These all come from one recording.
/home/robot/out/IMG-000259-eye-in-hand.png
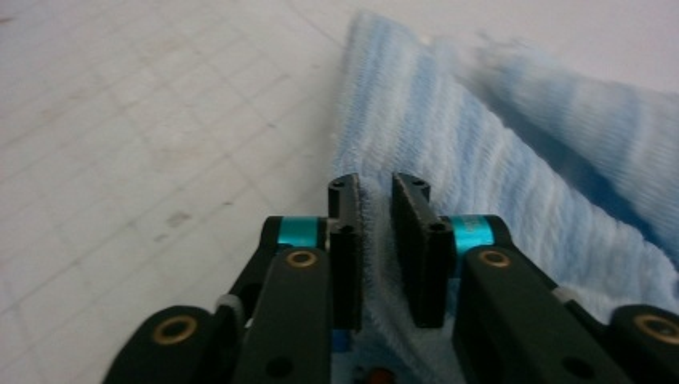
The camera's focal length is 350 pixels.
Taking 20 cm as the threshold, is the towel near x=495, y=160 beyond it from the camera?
no

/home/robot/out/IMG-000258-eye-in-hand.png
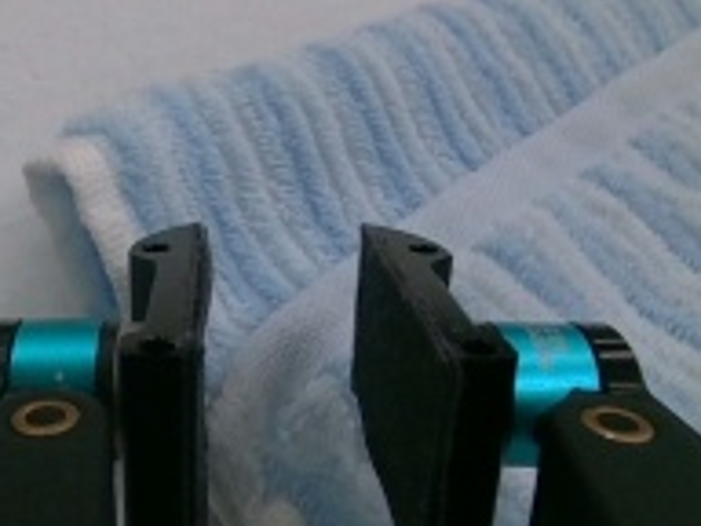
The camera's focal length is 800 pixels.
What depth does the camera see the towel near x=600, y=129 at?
18.2 cm.

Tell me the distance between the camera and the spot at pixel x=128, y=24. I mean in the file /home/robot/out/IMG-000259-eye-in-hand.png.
It's 19.6 cm away.

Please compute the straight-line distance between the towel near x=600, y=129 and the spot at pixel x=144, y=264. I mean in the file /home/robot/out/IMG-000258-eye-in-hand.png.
Close to 12.7 cm.

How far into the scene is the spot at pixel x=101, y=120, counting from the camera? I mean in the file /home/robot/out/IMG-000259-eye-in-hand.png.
It's 16.4 cm away.

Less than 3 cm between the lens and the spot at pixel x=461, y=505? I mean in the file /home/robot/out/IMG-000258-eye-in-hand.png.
no

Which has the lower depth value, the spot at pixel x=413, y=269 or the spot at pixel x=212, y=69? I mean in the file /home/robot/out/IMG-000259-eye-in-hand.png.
The spot at pixel x=413, y=269 sits closer.

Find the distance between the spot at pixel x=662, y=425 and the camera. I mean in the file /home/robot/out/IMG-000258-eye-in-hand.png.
7.6 cm, roughly.

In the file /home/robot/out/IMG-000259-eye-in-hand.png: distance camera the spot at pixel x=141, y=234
It's roughly 13.6 cm from the lens.

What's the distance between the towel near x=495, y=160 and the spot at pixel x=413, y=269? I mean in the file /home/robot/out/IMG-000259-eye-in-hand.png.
5.7 cm or so.

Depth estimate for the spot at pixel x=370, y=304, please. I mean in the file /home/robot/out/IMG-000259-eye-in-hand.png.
Its depth is about 9.2 cm.

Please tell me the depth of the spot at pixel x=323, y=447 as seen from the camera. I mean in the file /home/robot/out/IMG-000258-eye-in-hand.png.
Approximately 9.5 cm.

